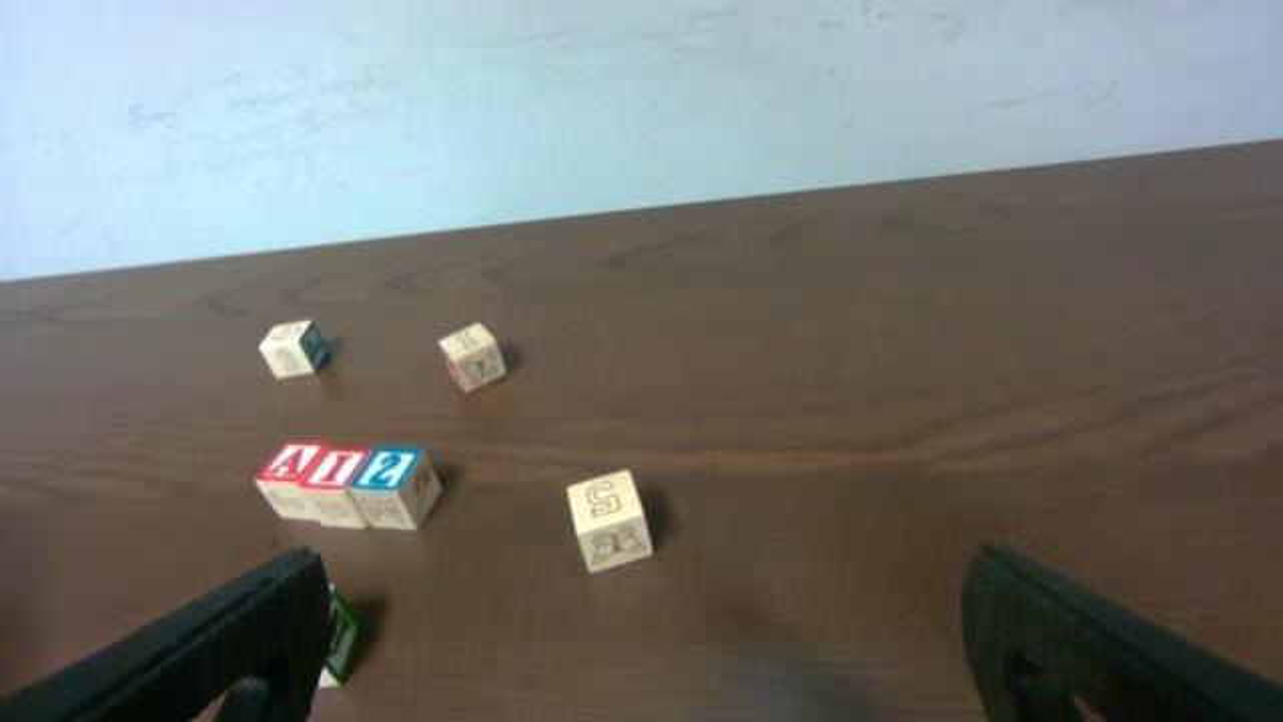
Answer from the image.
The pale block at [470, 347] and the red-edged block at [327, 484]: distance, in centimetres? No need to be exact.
12 cm
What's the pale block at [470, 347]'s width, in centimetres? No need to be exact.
3 cm
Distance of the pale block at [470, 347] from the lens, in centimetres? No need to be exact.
41 cm
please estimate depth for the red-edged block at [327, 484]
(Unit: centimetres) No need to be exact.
33 cm
